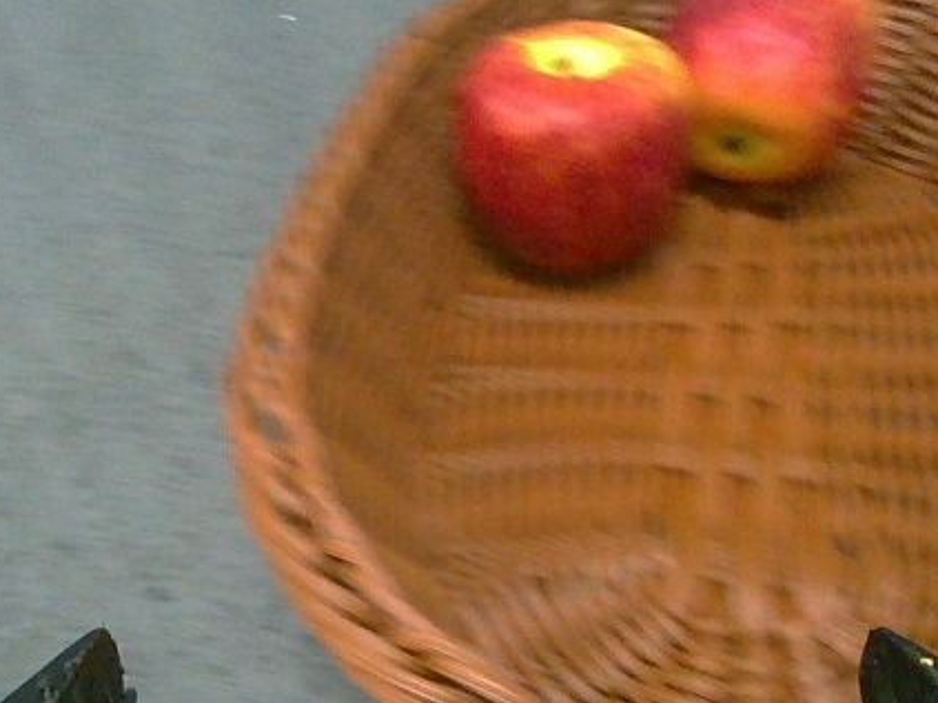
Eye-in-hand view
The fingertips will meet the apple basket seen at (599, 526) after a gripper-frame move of 4.4 centimetres right, 6.0 centimetres down and 11.1 centimetres forward.
